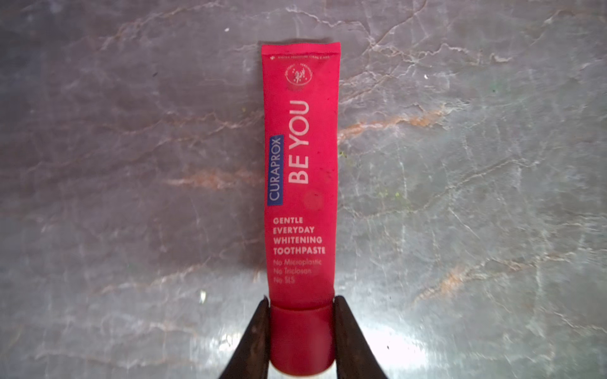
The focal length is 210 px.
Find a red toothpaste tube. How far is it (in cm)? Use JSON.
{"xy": [302, 66], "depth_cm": 11.0}
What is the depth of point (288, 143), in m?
0.100
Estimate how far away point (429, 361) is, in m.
0.136
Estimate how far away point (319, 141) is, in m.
0.101
